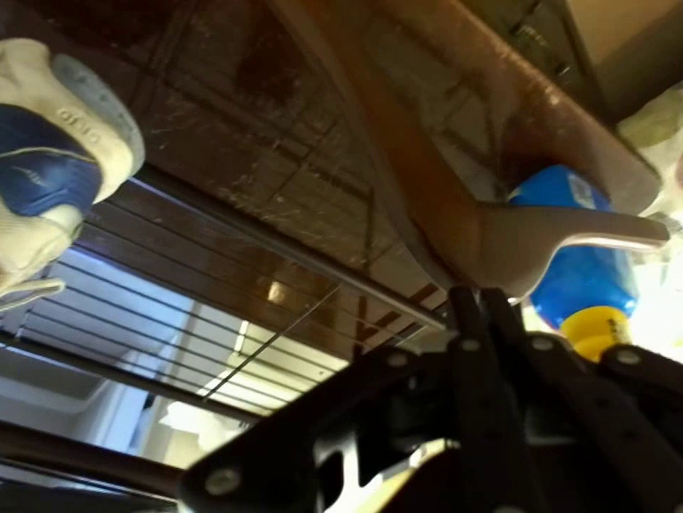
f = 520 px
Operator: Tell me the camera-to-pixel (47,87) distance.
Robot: 25.9 centimeters
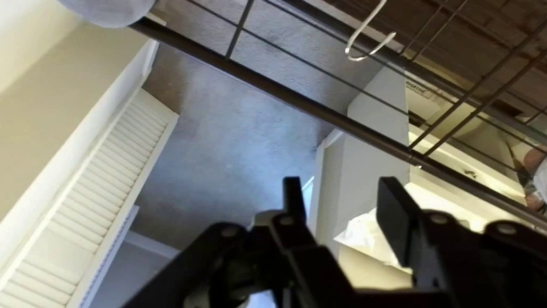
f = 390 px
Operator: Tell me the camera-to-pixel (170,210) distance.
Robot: 260.2 centimeters
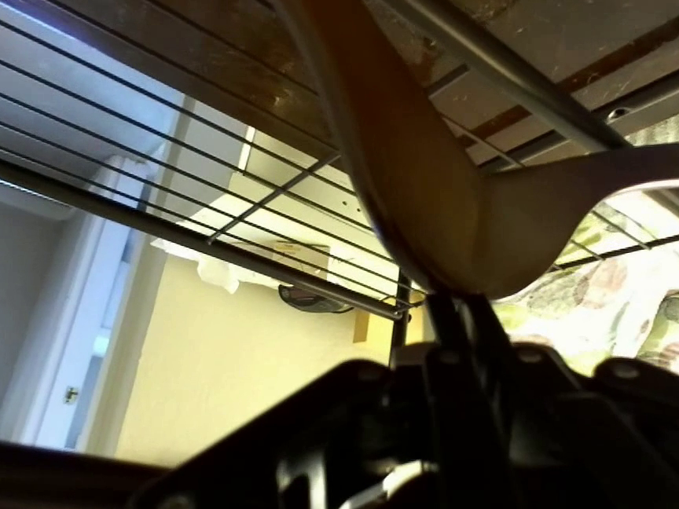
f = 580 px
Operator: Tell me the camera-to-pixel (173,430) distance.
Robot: 122.2 centimeters
